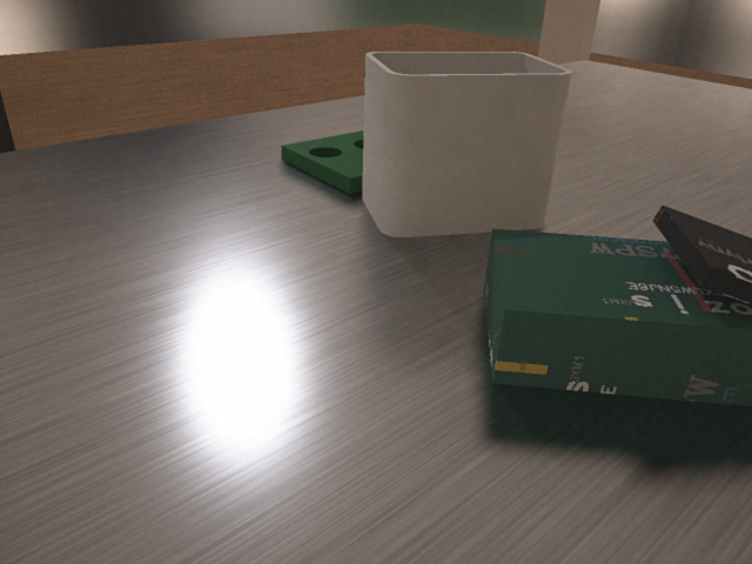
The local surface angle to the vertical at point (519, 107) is 0°.
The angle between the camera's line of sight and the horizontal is 29°.
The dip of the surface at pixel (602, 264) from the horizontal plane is 0°.
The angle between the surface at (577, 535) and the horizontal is 0°.
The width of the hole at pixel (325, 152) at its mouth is 0.022 m.
